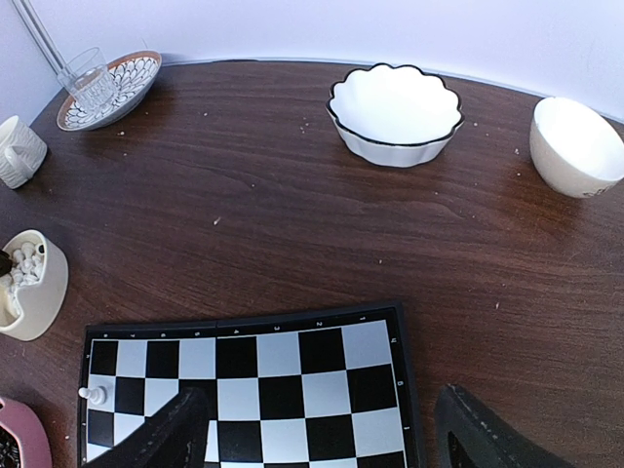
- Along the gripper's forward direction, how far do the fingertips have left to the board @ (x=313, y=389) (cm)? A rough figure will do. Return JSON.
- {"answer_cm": 9}
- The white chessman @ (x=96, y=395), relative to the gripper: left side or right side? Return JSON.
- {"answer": "left"}
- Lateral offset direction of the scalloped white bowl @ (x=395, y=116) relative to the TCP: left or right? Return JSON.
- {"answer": "right"}
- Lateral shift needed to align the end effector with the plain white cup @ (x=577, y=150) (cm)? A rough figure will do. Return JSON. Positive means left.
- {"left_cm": -29}
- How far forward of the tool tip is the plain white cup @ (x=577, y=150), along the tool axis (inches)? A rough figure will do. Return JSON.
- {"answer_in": 9}
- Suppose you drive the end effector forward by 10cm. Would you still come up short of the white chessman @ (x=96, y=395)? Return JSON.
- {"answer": false}
